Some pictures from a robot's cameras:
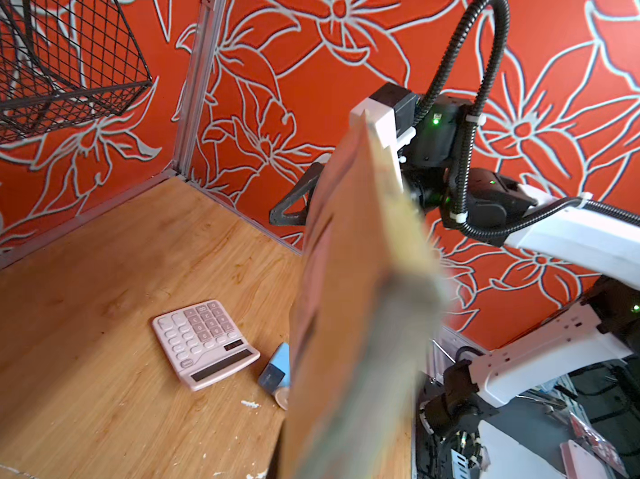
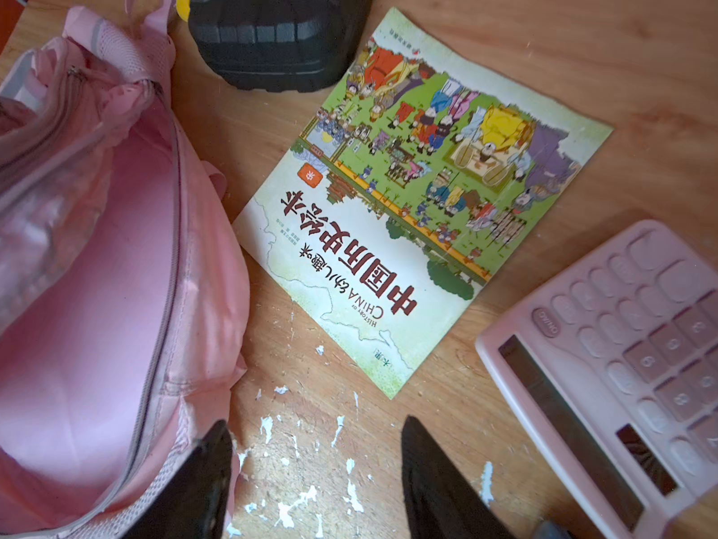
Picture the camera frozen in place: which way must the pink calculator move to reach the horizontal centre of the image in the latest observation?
left

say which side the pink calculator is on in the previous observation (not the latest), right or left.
left

